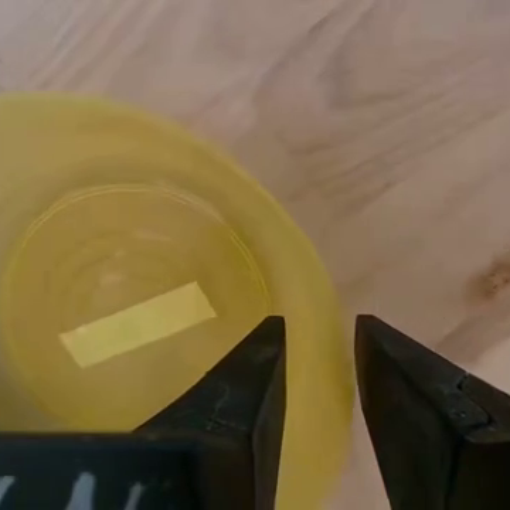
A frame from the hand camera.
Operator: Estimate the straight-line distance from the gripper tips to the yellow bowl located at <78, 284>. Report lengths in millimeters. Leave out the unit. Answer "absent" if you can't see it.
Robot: 79
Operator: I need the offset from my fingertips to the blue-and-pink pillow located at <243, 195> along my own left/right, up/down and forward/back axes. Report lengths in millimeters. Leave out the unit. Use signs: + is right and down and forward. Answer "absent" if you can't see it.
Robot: absent
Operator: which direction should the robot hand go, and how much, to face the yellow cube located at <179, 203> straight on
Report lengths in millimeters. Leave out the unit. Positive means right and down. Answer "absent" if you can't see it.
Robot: absent
